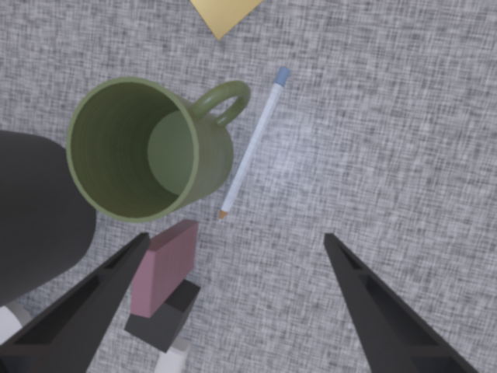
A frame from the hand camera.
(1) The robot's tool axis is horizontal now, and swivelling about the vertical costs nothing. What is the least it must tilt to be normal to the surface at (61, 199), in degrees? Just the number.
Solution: 2
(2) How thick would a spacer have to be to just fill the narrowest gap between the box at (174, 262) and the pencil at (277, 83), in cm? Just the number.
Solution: 2.1
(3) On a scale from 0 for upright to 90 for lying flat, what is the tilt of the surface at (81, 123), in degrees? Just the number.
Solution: 0
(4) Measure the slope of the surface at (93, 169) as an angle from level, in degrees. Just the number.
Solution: 90
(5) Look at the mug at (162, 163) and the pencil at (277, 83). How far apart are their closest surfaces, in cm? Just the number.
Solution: 0.5
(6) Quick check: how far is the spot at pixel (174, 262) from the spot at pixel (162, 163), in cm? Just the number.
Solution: 9.4
